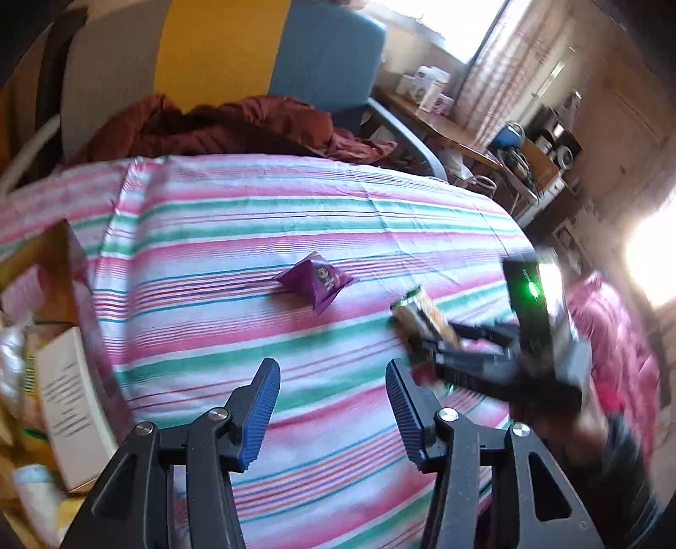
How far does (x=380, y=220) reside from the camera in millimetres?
355

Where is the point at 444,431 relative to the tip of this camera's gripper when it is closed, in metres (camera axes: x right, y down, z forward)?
(0.038, 0.010, -0.059)

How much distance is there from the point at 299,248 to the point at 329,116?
1.208ft

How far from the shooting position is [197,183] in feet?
0.91

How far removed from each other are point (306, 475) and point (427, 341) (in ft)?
0.55

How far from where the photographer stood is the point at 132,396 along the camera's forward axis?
0.480 feet

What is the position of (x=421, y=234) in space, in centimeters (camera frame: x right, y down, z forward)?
(13.8, -9.4, 37.7)

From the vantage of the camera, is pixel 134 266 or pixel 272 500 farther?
pixel 134 266

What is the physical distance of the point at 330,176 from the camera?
0.37 metres

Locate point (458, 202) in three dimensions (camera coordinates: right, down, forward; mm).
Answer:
(278, -203, 500)

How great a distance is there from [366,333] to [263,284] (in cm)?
10.9

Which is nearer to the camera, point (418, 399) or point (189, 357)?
point (418, 399)

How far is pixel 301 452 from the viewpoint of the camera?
0.17m

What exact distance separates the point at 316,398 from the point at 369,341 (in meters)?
0.08

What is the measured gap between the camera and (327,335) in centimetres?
23.4

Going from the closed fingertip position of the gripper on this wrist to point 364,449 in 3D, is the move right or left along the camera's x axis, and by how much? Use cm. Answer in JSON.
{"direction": "right", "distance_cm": 2.7}

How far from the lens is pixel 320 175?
36.7cm

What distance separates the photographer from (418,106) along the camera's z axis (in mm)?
933

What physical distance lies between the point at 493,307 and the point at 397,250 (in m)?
0.18

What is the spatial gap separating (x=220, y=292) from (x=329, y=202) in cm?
19.6

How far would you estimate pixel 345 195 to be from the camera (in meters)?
0.36

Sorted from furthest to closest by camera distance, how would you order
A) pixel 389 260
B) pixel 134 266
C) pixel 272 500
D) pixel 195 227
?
pixel 389 260 → pixel 195 227 → pixel 134 266 → pixel 272 500

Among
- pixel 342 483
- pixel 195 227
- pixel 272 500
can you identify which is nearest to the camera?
pixel 272 500

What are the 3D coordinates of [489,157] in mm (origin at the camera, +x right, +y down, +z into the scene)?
(730, -640, 924)

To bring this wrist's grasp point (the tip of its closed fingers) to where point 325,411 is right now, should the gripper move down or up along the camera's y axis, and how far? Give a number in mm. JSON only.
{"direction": "down", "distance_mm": 59}

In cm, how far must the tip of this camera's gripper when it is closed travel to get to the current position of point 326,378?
8.8

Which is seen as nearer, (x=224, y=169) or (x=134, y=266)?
(x=134, y=266)
